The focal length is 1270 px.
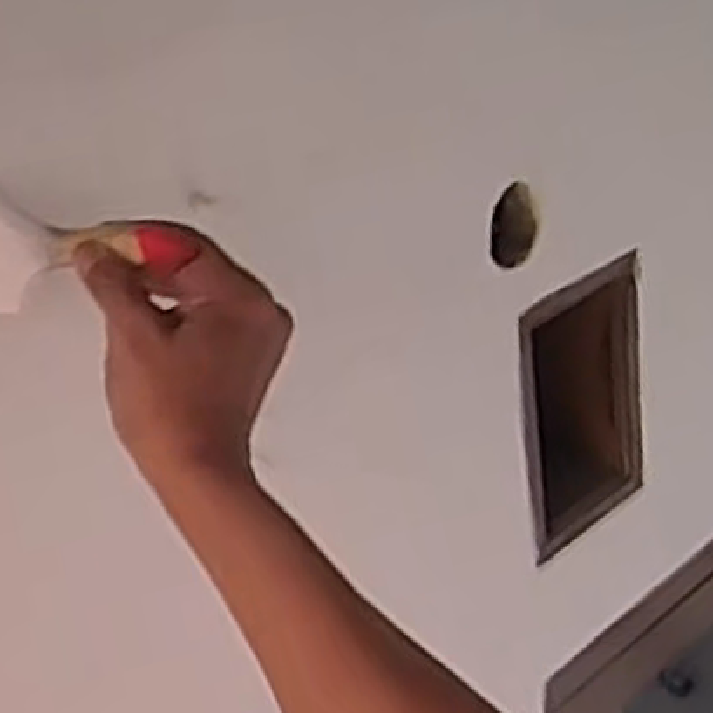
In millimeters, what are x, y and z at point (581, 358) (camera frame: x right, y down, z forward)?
(183, 1, 1024)

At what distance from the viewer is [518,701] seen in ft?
3.60

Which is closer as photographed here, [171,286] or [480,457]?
[171,286]

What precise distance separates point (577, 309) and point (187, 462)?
0.54m

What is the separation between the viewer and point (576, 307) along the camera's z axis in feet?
3.28

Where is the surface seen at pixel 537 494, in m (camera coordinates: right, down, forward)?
(0.148, 0.112, 1.030)

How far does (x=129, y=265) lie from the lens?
0.57 m

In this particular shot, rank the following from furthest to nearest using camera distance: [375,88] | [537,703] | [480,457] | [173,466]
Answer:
[537,703]
[480,457]
[375,88]
[173,466]

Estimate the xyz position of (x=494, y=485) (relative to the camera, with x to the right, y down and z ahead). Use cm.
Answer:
(11.1, 10.4, 101.6)

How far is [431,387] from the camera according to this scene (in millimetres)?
989

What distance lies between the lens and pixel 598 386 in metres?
1.05

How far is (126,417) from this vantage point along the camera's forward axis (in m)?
0.54

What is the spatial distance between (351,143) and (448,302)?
144 mm

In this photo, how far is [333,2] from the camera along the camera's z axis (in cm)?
85.8

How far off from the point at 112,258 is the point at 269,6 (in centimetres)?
34.0

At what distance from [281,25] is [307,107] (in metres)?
0.06

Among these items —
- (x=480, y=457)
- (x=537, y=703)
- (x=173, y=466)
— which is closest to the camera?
(x=173, y=466)

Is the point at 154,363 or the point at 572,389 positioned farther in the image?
the point at 572,389

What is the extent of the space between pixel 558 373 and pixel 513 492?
0.337 feet

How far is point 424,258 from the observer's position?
0.95 meters

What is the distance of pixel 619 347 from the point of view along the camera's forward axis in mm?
1054

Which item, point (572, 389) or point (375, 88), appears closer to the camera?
point (375, 88)

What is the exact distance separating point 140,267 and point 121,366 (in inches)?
2.04
